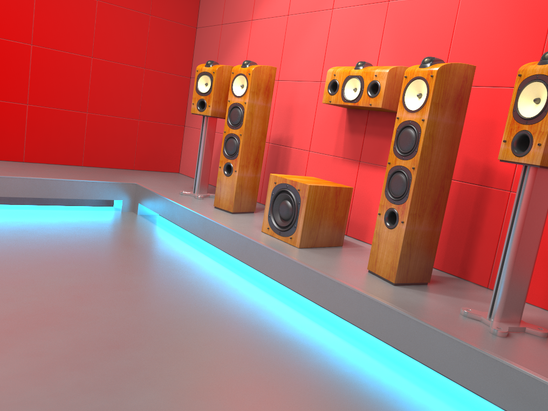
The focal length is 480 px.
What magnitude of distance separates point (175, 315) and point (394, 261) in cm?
103

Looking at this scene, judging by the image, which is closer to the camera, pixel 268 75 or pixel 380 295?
pixel 380 295

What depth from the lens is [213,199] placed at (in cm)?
382

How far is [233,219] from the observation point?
3.14 m

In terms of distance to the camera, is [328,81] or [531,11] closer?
[531,11]

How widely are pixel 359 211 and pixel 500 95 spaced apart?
3.57 feet

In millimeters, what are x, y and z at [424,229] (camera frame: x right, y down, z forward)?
(700, 112, 2228)

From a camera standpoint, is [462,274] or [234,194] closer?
[462,274]

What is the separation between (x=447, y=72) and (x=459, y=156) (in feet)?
2.02

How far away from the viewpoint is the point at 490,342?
1712 mm

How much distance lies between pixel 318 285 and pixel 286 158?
5.35ft

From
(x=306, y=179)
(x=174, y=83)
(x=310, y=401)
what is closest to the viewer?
(x=310, y=401)

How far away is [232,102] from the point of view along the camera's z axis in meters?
3.30

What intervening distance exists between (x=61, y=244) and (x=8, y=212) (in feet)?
2.76

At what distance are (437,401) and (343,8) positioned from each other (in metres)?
2.55

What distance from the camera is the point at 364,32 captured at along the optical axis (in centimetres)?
310

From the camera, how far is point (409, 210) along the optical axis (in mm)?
2161

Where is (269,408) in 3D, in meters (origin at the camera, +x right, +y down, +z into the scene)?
(-0.01, 0.65, 1.54)

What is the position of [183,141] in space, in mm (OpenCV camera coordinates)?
(-954, -681, 5050)

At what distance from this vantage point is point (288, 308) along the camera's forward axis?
2.42 meters

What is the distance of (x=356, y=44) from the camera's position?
3161 mm

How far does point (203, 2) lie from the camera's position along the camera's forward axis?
478cm

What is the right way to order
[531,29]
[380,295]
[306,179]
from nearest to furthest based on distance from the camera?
1. [380,295]
2. [531,29]
3. [306,179]
